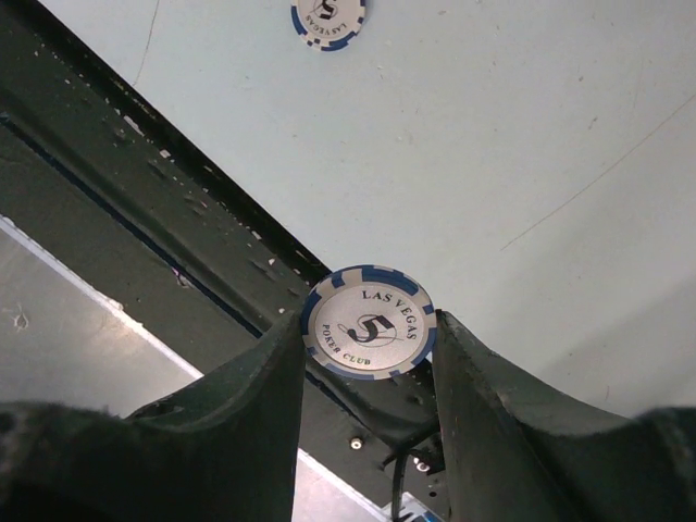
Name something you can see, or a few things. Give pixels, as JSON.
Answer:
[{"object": "loose chip", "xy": [328, 20]}]

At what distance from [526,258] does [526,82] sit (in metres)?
0.111

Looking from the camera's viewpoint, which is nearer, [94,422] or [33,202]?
[94,422]

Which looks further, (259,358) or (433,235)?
(433,235)

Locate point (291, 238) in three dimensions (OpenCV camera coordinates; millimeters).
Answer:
(-38, -15, 323)

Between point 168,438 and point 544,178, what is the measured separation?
0.930 ft

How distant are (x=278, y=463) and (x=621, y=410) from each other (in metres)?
0.354

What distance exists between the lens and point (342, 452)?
0.387m

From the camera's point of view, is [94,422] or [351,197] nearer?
[94,422]

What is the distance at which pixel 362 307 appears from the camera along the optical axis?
131 mm

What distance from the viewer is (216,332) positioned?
1.157 ft

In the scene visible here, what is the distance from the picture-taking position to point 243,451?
0.065 m

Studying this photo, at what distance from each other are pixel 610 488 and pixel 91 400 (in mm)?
438

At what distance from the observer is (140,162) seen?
1.006 feet

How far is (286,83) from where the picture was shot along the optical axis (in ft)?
0.913

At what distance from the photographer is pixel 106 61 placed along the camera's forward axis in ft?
0.934

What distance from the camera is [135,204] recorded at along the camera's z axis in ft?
1.048

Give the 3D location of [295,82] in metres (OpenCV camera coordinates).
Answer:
(-0.031, -0.105, 0.277)
